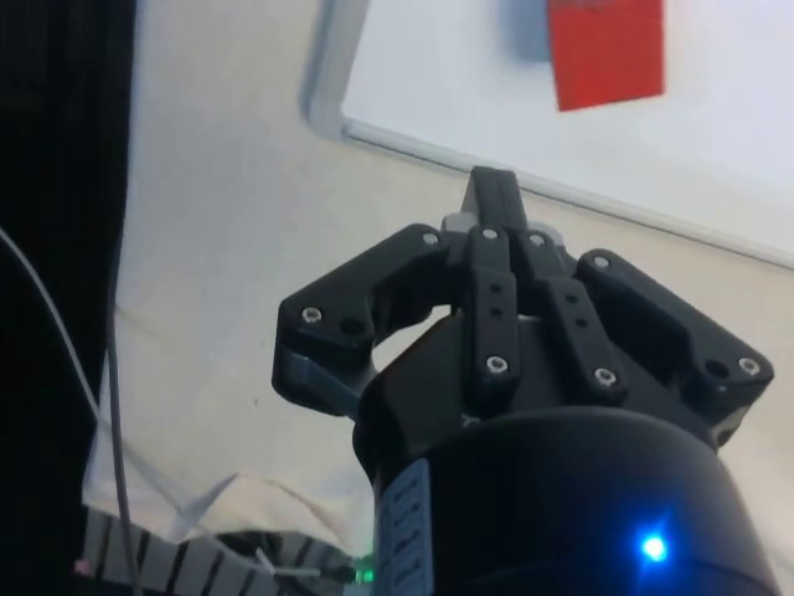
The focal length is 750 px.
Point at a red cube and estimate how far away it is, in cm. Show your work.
Location: (604, 49)
Endpoints: (551, 55), (664, 55)
Size in pixels = 664 - 551 = 113 px
Actual size: about 4.9 cm
Depth = focal length * actual size / size in pixels = 750 * 4.9 / 113 = 32.5 cm
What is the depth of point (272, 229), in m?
0.496
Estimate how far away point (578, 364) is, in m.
0.144
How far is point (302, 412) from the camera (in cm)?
62.8
